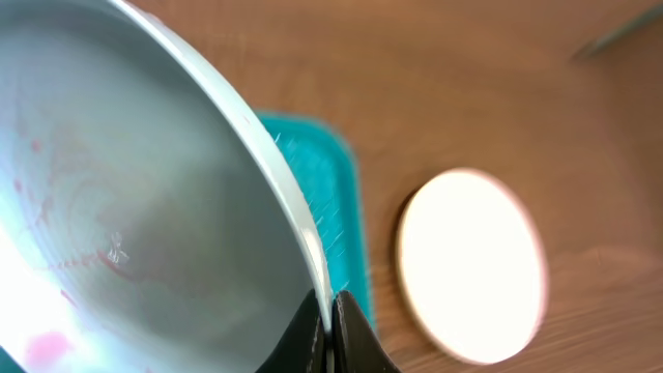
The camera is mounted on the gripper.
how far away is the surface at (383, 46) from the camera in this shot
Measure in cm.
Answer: About 40.8 cm.
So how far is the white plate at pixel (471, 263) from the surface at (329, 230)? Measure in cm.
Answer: About 16.8 cm.
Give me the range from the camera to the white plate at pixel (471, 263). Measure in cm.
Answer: About 35.7 cm.
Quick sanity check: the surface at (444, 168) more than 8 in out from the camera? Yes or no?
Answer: Yes.
